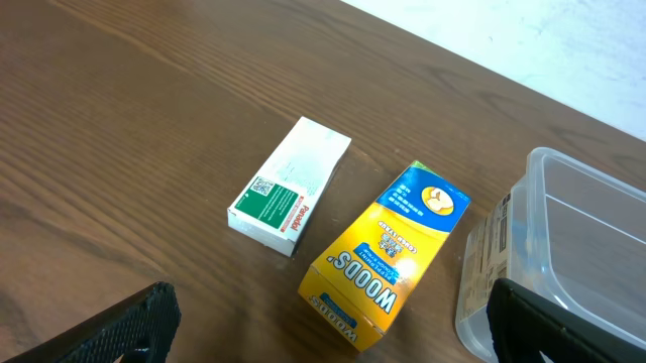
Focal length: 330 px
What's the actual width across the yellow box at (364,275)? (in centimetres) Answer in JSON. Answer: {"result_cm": 5.5}
